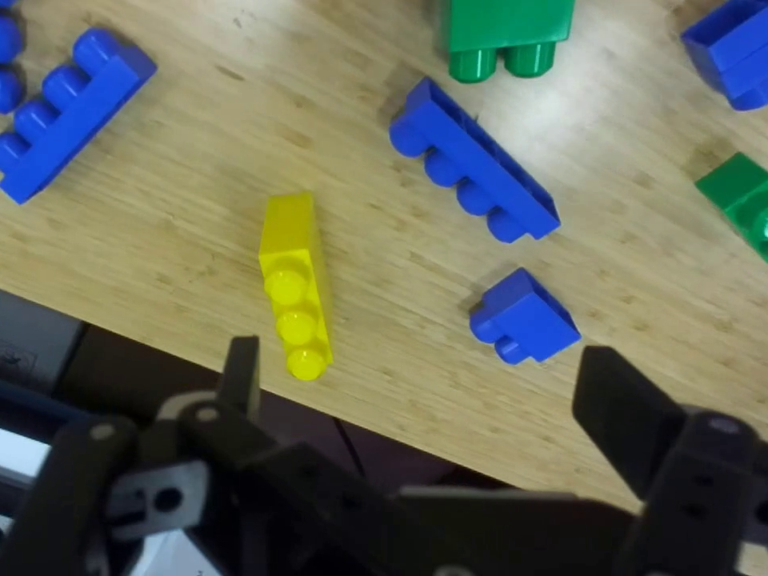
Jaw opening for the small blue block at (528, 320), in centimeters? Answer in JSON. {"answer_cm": 7.0}
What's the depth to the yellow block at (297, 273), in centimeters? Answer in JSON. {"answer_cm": 34.1}
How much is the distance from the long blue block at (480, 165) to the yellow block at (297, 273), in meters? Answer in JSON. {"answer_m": 0.129}
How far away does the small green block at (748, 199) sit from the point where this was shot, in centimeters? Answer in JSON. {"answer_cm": 36.1}
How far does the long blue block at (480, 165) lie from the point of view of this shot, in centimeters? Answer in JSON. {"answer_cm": 35.4}
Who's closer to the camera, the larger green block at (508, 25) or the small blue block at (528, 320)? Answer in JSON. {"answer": "larger green block"}
